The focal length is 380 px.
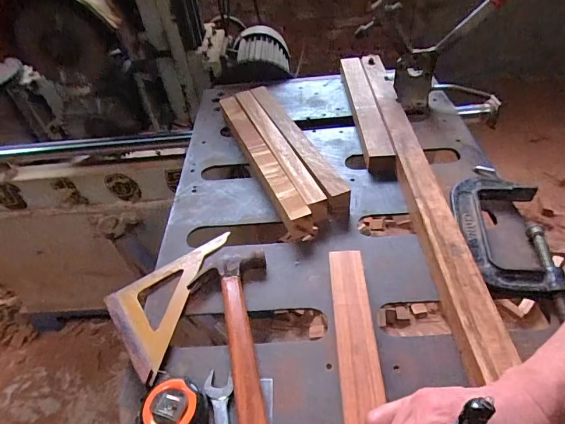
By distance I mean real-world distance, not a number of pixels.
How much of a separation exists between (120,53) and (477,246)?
2.960 ft

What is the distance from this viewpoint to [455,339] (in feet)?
1.34

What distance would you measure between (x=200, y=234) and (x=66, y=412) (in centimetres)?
96.6

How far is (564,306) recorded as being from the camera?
1.343 feet

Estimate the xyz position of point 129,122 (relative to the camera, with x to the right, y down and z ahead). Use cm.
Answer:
(-39.2, -22.9, 96.5)

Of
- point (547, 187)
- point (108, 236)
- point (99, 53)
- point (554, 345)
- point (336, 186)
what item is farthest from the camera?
point (547, 187)

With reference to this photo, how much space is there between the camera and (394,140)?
1.994ft

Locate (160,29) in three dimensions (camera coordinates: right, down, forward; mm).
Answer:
(-301, -448, 929)

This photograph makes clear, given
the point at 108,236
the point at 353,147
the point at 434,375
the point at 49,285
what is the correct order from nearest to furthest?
the point at 434,375, the point at 353,147, the point at 108,236, the point at 49,285

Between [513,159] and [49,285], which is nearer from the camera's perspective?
[49,285]

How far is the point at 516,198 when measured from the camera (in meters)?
0.54

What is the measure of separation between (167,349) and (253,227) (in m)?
0.21

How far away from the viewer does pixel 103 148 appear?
3.038 ft

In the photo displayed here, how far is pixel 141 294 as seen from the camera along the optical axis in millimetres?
483

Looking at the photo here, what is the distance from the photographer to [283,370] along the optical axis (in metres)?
0.41

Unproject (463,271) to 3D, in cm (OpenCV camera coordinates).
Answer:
(20.5, 6.8, 42.6)

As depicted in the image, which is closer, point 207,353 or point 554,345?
point 554,345

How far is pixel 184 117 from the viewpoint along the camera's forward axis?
3.492ft

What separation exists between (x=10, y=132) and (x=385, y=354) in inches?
46.70

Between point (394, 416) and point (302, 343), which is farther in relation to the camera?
point (302, 343)

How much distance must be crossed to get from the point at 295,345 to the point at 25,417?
1.21 meters

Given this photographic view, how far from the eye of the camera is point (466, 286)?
41.5 cm

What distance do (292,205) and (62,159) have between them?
0.71m
